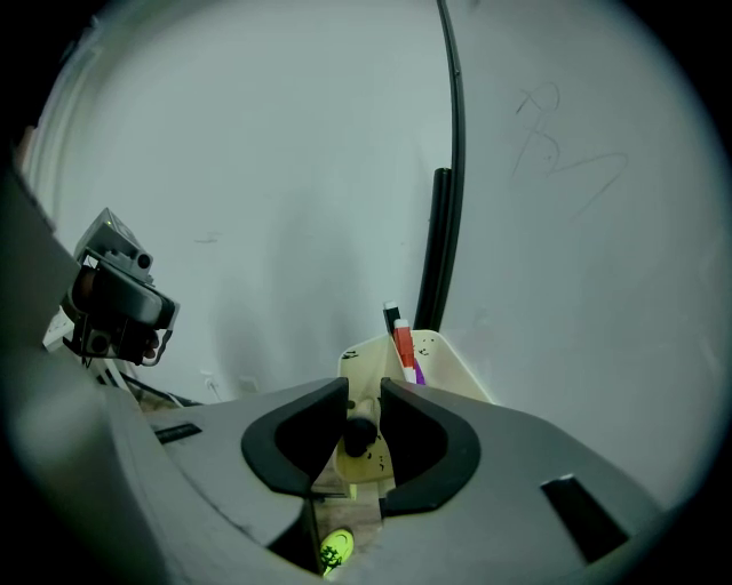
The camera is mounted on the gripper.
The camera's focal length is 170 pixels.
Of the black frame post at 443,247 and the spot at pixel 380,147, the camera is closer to the black frame post at 443,247.
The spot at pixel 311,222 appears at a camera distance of 522 millimeters.
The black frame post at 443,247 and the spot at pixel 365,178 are 472 millimeters apart.
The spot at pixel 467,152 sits 116 millimeters from the camera.
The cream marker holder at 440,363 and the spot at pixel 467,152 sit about 202 millimeters from each other.
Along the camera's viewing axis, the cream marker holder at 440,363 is 158 millimeters out.
